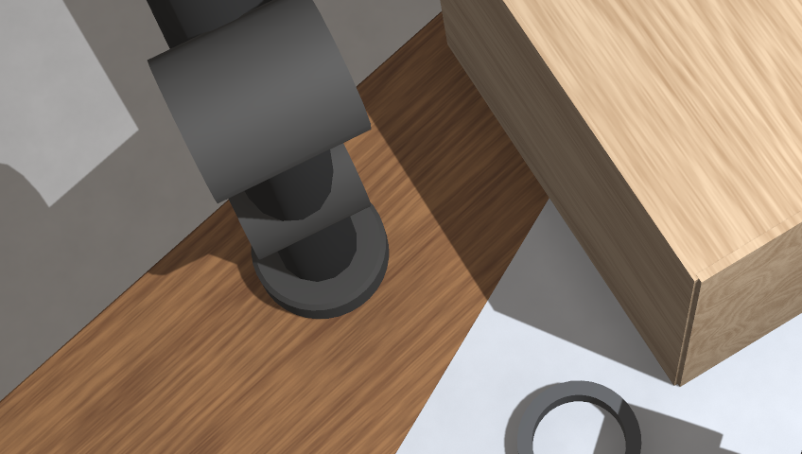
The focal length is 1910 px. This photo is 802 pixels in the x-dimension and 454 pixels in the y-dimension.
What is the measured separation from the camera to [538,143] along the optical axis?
1.536 m

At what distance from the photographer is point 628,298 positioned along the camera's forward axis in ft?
5.065

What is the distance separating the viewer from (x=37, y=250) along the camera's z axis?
231.9 centimetres

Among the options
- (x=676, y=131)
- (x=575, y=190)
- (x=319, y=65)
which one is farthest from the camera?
(x=575, y=190)

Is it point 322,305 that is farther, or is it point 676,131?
point 322,305

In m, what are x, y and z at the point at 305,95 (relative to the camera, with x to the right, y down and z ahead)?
(-0.051, -0.070, 1.012)

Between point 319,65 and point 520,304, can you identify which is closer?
point 319,65

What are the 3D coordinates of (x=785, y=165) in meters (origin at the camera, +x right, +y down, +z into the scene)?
(0.262, -0.042, 1.300)

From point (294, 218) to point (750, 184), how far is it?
13.23 inches

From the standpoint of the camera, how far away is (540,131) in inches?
59.08

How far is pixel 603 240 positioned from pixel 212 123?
565 mm

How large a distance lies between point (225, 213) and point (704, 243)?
0.512 m

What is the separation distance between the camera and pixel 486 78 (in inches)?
62.81

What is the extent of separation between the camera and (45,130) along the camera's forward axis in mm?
2367

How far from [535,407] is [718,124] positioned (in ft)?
1.115

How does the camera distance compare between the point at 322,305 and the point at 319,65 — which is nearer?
the point at 319,65

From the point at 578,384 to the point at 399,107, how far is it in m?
0.298

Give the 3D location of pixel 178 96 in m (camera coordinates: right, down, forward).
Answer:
(-0.118, -0.069, 1.009)

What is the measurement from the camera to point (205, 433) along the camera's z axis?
1.595 m

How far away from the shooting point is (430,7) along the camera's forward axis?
2371mm

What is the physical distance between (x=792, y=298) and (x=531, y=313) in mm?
222

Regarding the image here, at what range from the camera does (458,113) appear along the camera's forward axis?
5.456ft

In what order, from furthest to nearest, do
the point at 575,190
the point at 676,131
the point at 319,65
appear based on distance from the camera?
1. the point at 575,190
2. the point at 676,131
3. the point at 319,65
